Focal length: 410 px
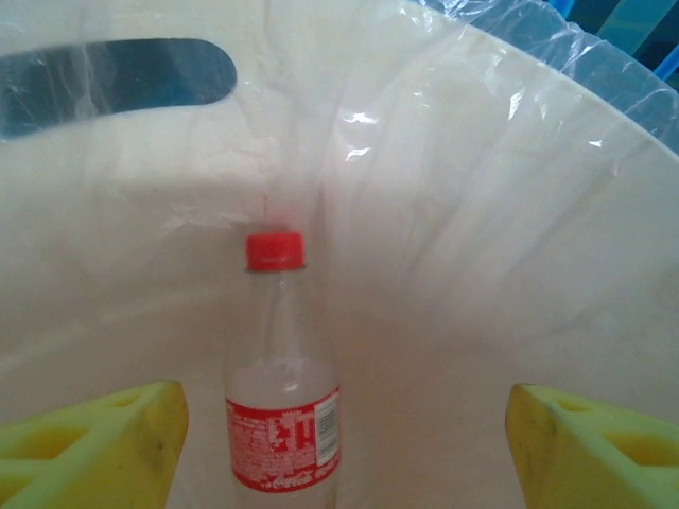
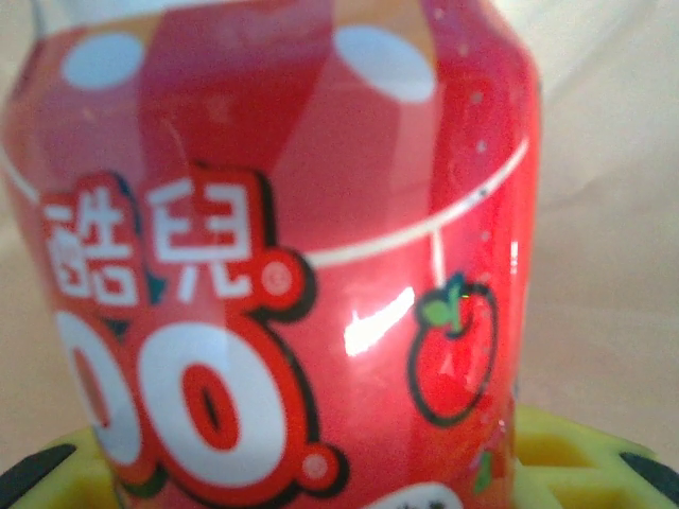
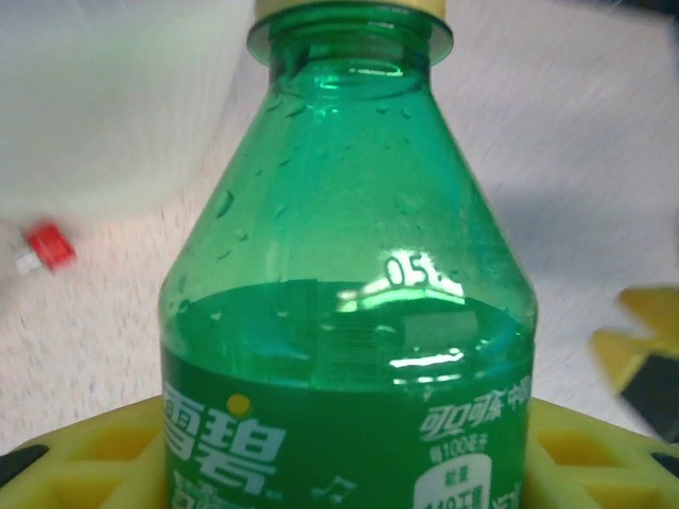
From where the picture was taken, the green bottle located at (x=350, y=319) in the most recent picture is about 5.1 cm away.
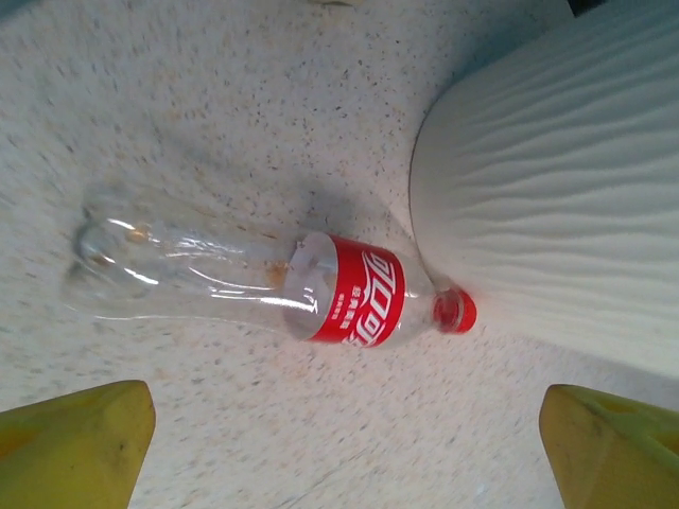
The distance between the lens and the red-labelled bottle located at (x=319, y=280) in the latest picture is 21.3 cm.
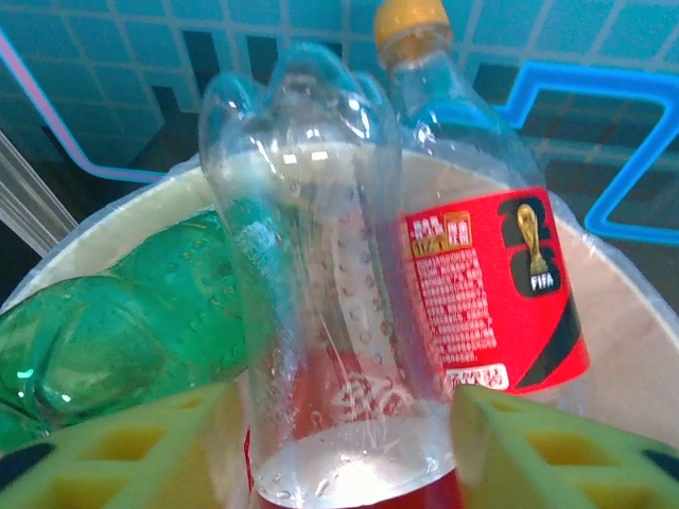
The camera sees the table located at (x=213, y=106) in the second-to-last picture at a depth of 23.6 cm.
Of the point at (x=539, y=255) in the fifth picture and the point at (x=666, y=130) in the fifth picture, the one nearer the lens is the point at (x=539, y=255) in the fifth picture.
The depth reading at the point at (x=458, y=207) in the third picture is 6.0 cm.
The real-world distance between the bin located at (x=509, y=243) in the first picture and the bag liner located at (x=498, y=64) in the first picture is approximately 6.4 cm.
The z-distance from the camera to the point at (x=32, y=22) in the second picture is 12.8 cm.
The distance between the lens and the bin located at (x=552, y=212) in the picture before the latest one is 21.5 cm.
